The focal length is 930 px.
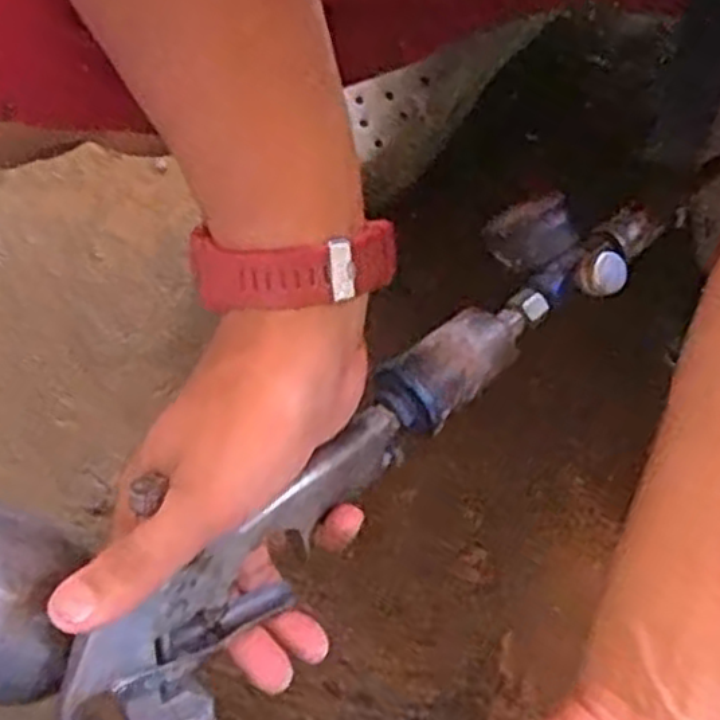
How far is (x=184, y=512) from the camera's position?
0.325 m

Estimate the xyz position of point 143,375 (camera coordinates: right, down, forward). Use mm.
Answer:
(-160, 11, 676)

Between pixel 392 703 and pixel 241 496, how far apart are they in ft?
1.157

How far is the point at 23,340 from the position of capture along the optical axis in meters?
0.677

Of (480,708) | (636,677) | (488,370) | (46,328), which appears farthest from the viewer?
(46,328)

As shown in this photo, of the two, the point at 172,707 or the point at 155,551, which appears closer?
the point at 155,551

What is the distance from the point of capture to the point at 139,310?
685mm

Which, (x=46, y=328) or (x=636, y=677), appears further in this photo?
(x=46, y=328)

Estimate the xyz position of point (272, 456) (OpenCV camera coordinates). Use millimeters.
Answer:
(-31, 33, 325)

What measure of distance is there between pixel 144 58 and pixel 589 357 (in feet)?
1.432

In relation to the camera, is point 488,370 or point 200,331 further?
point 200,331

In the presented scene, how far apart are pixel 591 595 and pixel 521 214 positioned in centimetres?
29.9

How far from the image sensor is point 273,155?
31.4 centimetres

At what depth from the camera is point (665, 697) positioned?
13.73 inches

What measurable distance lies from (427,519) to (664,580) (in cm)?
32.5

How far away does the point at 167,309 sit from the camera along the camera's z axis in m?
0.686

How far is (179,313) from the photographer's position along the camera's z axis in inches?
27.01

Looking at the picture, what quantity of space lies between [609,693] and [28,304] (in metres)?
0.502

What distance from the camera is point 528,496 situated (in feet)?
2.141

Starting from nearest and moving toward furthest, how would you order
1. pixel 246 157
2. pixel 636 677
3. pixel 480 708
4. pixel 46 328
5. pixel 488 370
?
1. pixel 246 157
2. pixel 636 677
3. pixel 488 370
4. pixel 480 708
5. pixel 46 328

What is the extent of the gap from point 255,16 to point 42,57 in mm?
86

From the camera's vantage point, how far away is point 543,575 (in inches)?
25.03

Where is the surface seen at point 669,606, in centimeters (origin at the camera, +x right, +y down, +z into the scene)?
(11.1, 8.8, 34.2)
